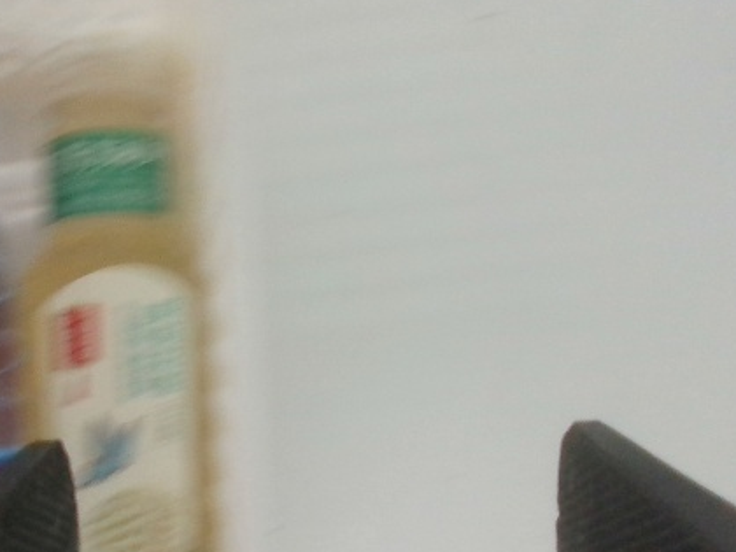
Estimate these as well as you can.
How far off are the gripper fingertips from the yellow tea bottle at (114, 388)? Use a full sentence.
The yellow tea bottle at (114, 388) sits 14.4 centimeters from the gripper's fingertips.
